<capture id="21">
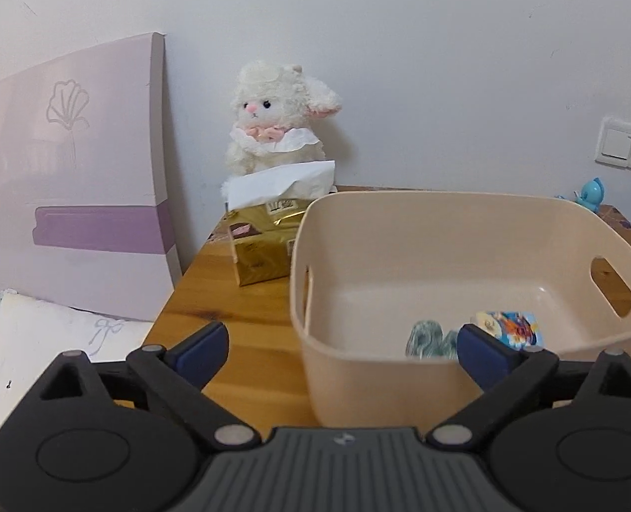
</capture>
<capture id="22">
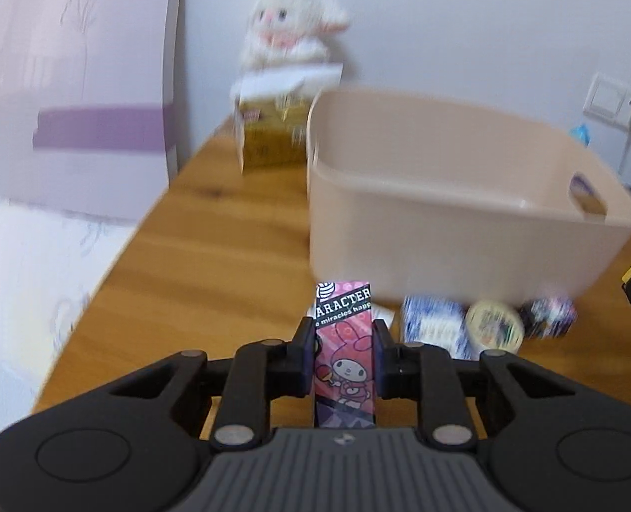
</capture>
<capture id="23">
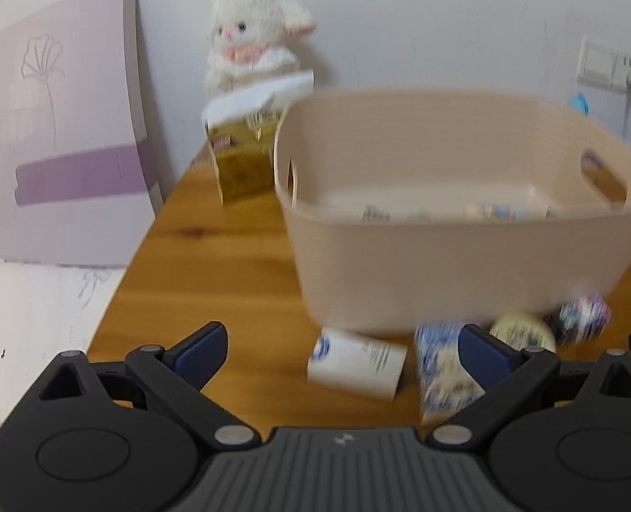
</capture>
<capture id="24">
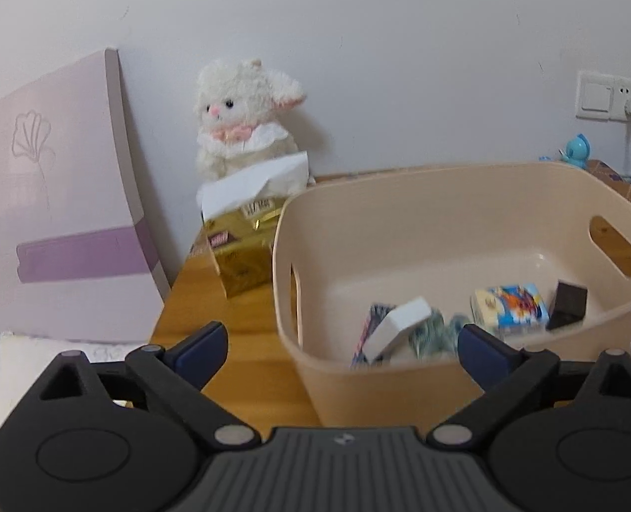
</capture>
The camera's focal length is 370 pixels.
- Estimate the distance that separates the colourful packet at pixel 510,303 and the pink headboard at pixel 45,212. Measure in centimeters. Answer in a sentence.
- The real-world distance between the colourful packet at pixel 510,303 and the pink headboard at pixel 45,212 is approximately 73.9 centimeters.
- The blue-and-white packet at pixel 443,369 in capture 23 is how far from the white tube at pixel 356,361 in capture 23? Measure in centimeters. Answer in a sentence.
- Measured point to point, the white tube at pixel 356,361 in capture 23 and the blue-and-white packet at pixel 443,369 in capture 23 are 5.6 centimeters apart.
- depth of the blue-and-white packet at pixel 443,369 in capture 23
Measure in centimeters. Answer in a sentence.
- Seen from the camera, the blue-and-white packet at pixel 443,369 in capture 23 lies at a depth of 21.5 centimeters.
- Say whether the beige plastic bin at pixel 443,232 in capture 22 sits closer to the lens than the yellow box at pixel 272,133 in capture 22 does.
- yep
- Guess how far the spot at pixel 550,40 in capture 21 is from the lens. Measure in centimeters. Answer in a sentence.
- The spot at pixel 550,40 in capture 21 has a depth from the camera of 43.6 centimeters.
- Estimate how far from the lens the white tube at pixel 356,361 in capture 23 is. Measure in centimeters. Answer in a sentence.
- The photo places the white tube at pixel 356,361 in capture 23 at a depth of 23.5 centimeters.
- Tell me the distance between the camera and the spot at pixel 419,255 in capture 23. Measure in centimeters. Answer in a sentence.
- The spot at pixel 419,255 in capture 23 has a depth from the camera of 18.9 centimeters.
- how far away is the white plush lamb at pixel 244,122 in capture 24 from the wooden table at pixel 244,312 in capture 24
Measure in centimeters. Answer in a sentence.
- A string stretched from the wooden table at pixel 244,312 in capture 24 to the white plush lamb at pixel 244,122 in capture 24 would measure 24.2 centimeters.
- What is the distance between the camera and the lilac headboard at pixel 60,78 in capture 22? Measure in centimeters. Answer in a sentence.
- Seen from the camera, the lilac headboard at pixel 60,78 in capture 22 lies at a depth of 55.2 centimeters.
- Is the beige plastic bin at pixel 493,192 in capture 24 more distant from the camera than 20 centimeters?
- yep
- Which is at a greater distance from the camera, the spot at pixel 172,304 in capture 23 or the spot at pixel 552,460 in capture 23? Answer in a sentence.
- Measured from the camera, the farther of the spot at pixel 172,304 in capture 23 and the spot at pixel 552,460 in capture 23 is the spot at pixel 172,304 in capture 23.
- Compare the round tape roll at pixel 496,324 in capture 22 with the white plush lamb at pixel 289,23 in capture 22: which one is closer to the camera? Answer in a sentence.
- Of the two, the round tape roll at pixel 496,324 in capture 22 and the white plush lamb at pixel 289,23 in capture 22, the one nearest the camera is the round tape roll.
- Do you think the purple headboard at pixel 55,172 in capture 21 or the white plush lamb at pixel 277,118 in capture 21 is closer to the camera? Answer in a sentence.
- Between the purple headboard at pixel 55,172 in capture 21 and the white plush lamb at pixel 277,118 in capture 21, the one closer to the camera is the white plush lamb.
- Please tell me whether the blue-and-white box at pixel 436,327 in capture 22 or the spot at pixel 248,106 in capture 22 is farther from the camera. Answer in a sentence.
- Comparing how far the blue-and-white box at pixel 436,327 in capture 22 and the spot at pixel 248,106 in capture 22 are from the camera, the farther is the spot at pixel 248,106 in capture 22.
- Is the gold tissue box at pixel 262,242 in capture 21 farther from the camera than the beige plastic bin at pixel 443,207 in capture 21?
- yep
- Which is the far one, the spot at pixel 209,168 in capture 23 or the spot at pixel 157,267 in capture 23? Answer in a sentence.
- Of the spot at pixel 209,168 in capture 23 and the spot at pixel 157,267 in capture 23, the camera is farther from the spot at pixel 209,168 in capture 23.
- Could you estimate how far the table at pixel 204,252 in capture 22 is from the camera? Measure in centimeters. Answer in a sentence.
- The depth of the table at pixel 204,252 in capture 22 is 33.7 centimeters.
